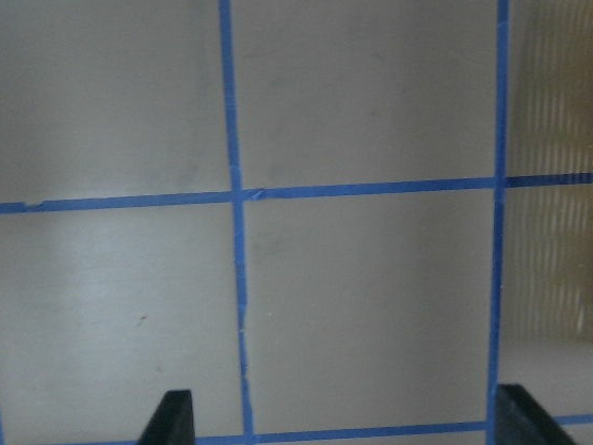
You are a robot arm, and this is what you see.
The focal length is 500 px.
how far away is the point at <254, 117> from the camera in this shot 433 millimeters.
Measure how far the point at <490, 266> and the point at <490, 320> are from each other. 53 millimeters.
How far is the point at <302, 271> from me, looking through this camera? 458 millimeters.
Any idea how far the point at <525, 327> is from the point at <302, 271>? 219 millimeters.
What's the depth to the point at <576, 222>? 450 millimeters.
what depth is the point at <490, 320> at 467 millimeters.
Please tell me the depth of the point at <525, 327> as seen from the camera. 468 millimeters.
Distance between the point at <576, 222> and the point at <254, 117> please 308 millimeters.
